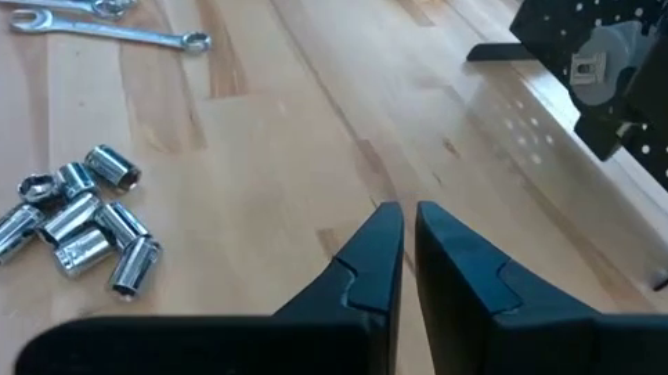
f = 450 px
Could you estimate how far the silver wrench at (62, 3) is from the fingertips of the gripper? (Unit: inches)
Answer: 15.3 inches
